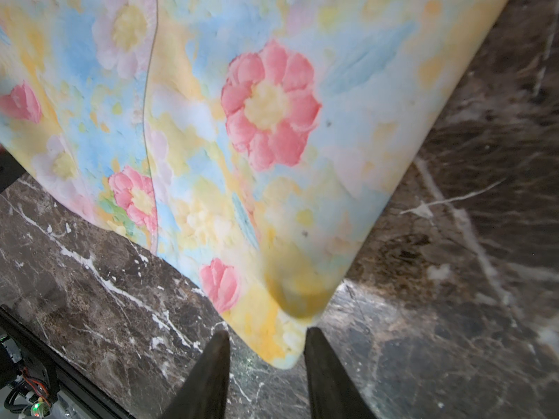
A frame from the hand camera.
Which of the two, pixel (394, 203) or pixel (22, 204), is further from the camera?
pixel (22, 204)
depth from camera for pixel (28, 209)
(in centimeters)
approx. 24.6 cm
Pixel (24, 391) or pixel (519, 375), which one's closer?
pixel (519, 375)
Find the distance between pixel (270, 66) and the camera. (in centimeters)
approx. 9.2 cm
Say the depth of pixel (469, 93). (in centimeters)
approx. 8.8 cm
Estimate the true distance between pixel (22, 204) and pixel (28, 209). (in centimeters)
approx. 1.2 cm
